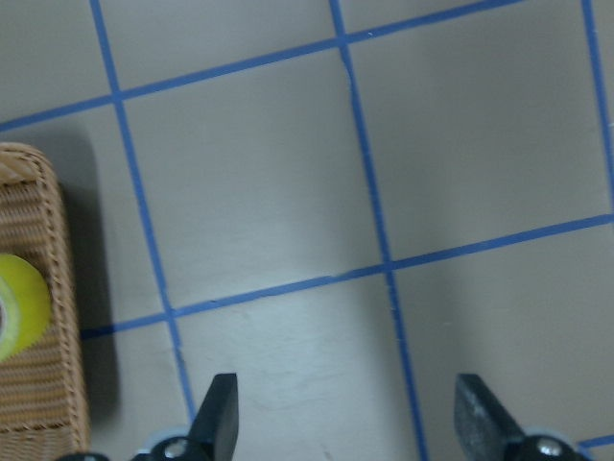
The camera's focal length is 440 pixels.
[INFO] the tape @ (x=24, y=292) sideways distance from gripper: Left: 30 centimetres
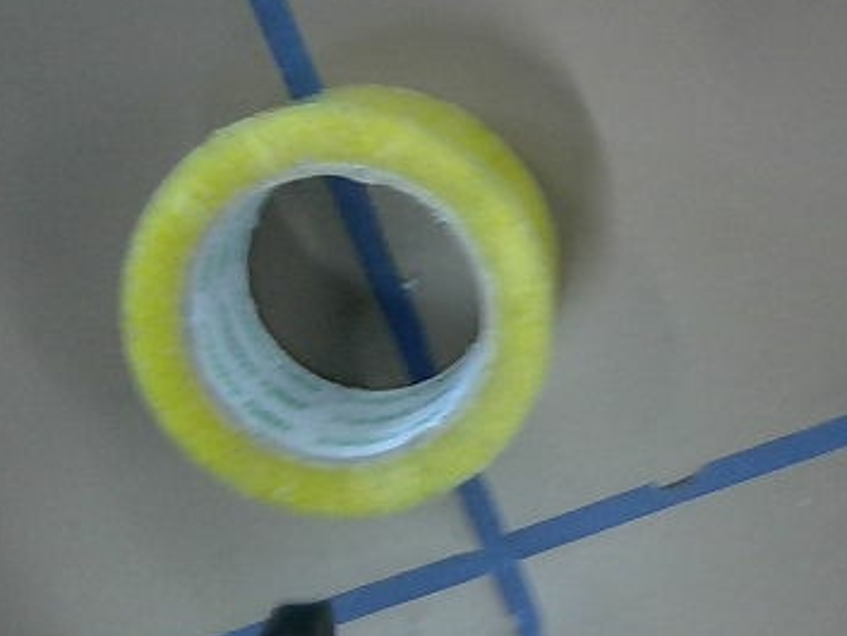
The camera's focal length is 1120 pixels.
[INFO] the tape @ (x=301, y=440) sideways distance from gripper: Left: 9 centimetres
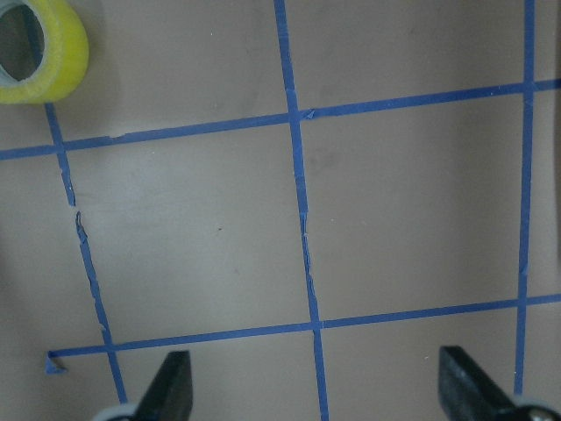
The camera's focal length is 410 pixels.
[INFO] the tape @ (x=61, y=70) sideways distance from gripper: Left: 21 centimetres
